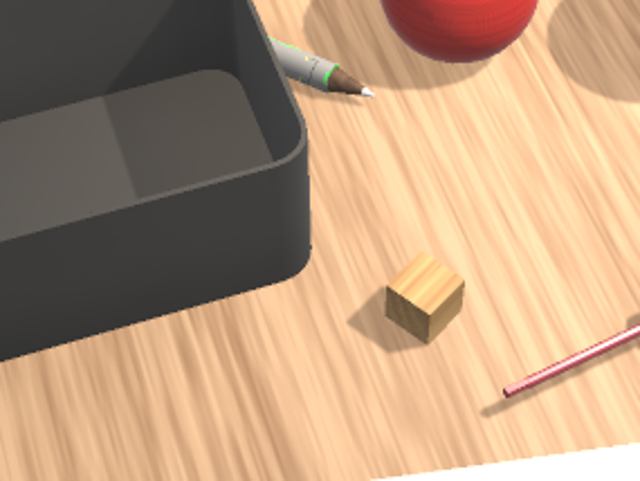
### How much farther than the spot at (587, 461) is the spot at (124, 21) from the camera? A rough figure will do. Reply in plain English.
My estimate is 0.11 m.

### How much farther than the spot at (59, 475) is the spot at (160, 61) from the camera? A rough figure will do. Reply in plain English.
My estimate is 0.11 m.

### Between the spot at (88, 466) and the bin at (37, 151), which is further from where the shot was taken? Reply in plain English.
The bin at (37, 151) lies farther out.

